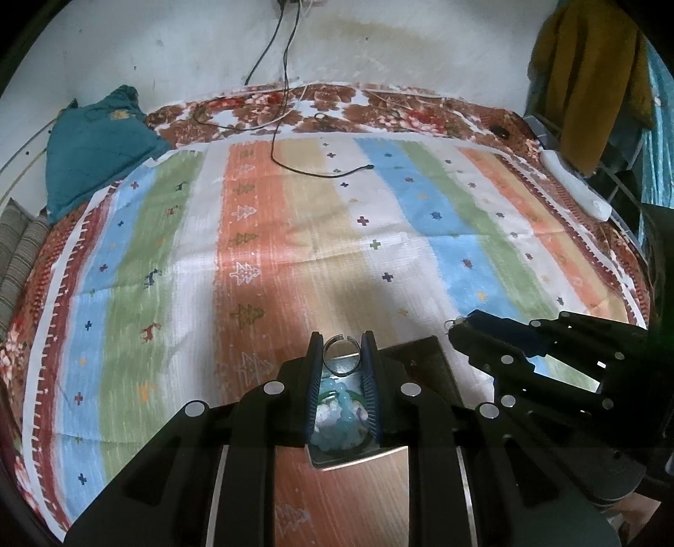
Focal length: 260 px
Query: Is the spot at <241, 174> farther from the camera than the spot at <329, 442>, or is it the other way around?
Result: the spot at <241, 174>
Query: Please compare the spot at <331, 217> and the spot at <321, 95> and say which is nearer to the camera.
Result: the spot at <331, 217>
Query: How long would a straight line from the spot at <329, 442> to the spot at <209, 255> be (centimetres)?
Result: 28.7 centimetres
